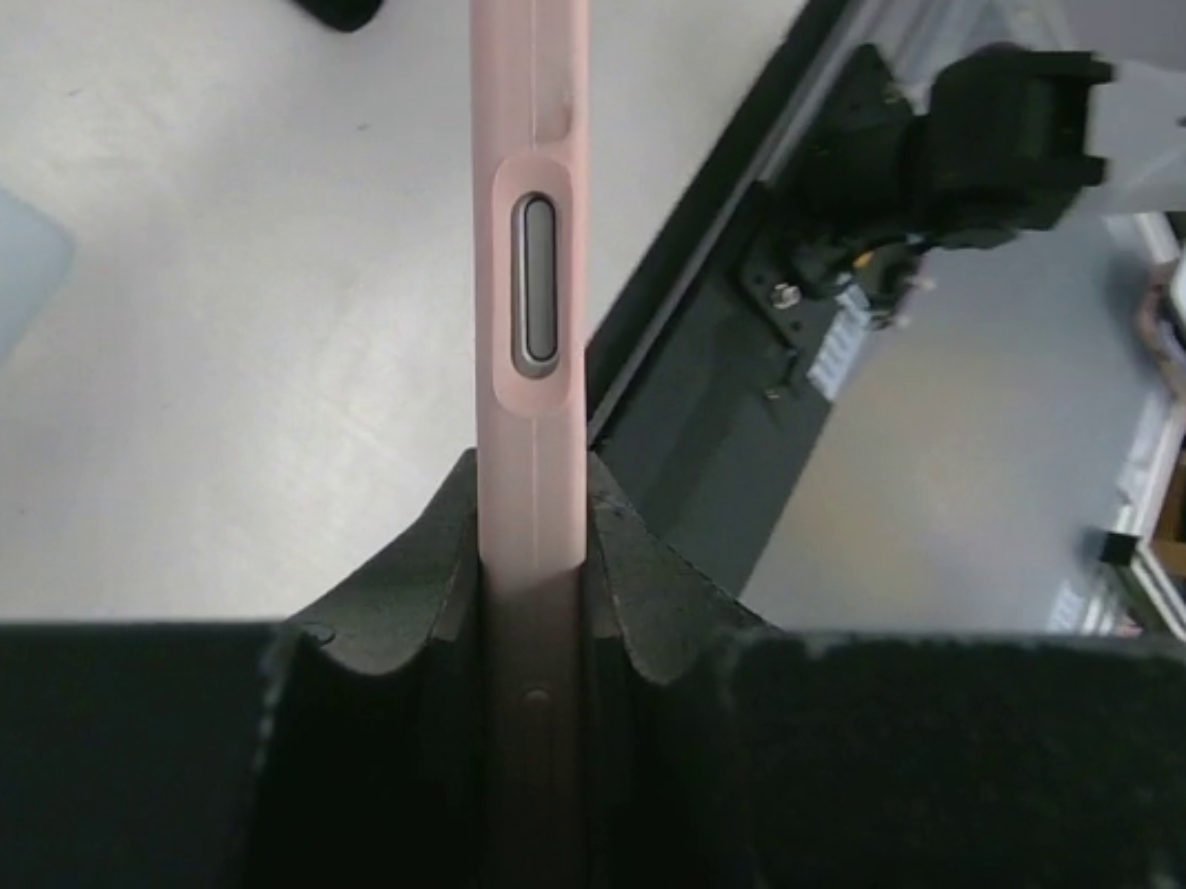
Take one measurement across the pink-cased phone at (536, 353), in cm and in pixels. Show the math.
Physical size ≈ 1.1 cm
Edges: (478, 353), (583, 353)
Size in the image = 583 - 478 = 105 px
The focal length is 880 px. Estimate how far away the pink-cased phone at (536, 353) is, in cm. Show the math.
Distance from the camera = focal length · physical size / size in the image = 880 · 1.1 / 105 = 9.2 cm
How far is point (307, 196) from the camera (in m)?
0.340
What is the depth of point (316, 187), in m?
0.342
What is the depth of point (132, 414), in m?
0.304
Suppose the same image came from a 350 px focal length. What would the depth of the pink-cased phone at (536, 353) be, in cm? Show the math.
Distance from the camera = focal length · physical size / size in the image = 350 · 1.1 / 105 = 3.7 cm
